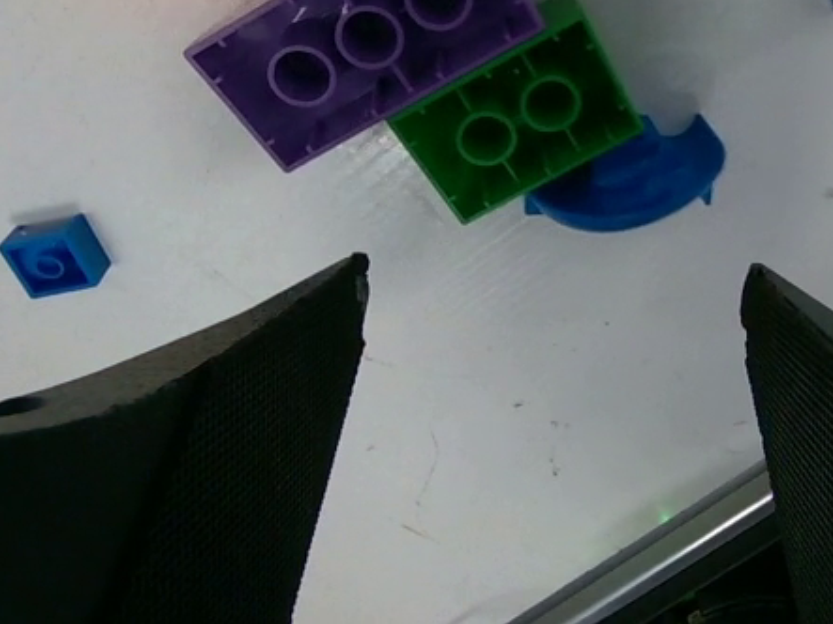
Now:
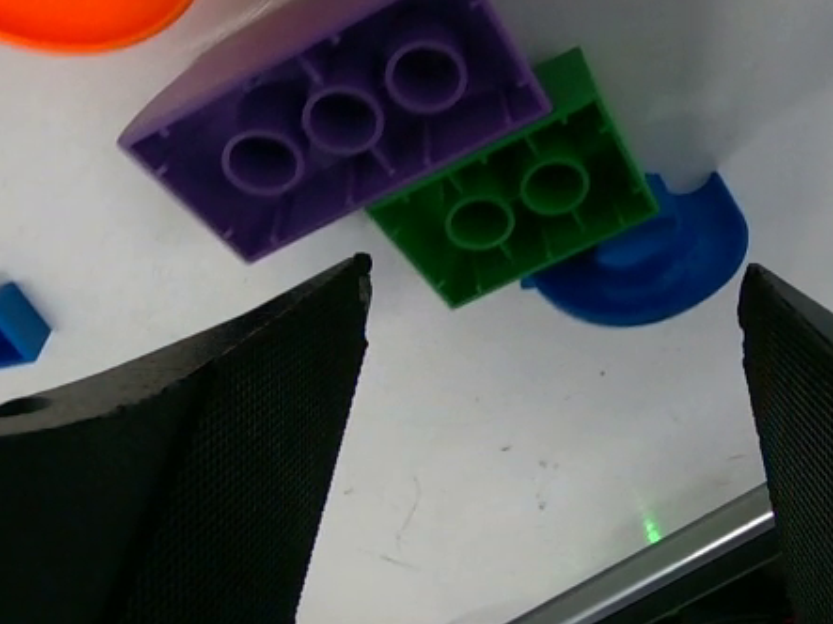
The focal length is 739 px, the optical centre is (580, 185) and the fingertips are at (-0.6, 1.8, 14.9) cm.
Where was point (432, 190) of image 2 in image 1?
[444, 103]
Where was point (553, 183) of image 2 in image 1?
[549, 102]
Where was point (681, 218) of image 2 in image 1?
[665, 147]
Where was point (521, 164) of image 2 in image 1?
[520, 82]
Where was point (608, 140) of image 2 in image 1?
[595, 57]
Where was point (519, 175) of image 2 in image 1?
[519, 93]
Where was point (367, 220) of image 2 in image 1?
[389, 131]
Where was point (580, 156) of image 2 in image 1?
[572, 76]
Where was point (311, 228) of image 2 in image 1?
[342, 138]
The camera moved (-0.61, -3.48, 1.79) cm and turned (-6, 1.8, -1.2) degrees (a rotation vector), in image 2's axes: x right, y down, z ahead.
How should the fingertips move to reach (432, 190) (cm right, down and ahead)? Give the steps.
In image 1: (444, 103)
Lens distortion: small
Without the rotation = (444, 103) rotated by (6, -1.8, 1.2) degrees = (420, 19)
Parallax in y = 19 - 190 = -171 px
Pixels from centre = 19 - 185 = -166 px
Depth = (focal length · move down - pixels from centre · move ahead) / parallax = (739 · (-3.48) - (-166) · 1.79) / (-171) = (-2571.72 - (-297.14)) / (-171) = -2274.58 / (-171) = 13.3 cm
Right of the camera = (x - centre x) · depth / focal length = (432 - 580) · 13.3 / 739 = -2.7 cm
Down from the camera = (y - centre y) · depth / focal length = (190 - 185) · 13.3 / 739 = 0.1 cm
From the fingertips = (right, down, depth) - fingertips = (-2.7, 0.1, 13.3) - (-0.6, 1.8, 14.9) = (-2.1, -1.7, -1.6) cm
Between the fingers? no
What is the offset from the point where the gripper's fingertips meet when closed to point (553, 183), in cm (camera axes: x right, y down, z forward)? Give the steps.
In image 1: (549, 102)
Lens distortion: small
Without the rotation = (549, 102) rotated by (6, -1.8, 1.2) degrees = (528, 21)
Parallax in y = 21 - 183 = -162 px
Pixels from centre = 21 - 185 = -164 px
Depth = (focal length · move down - pixels from centre · move ahead) / parallax = (739 · (-3.48) - (-164) · 1.79) / (-162) = (-2571.72 - (-293.56)) / (-162) = -2278.16 / (-162) = 14.1 cm
Right of the camera = (x - centre x) · depth / focal length = (553 - 580) · 14.1 / 739 = -0.5 cm
Down from the camera = (y - centre y) · depth / focal length = (183 - 185) · 14.1 / 739 = 0.0 cm
From the fingertips = (right, down, depth) - fingertips = (-0.5, 0.0, 14.1) - (-0.6, 1.8, 14.9) = (0.1, -1.8, -0.8) cm
Between the fingers? maybe
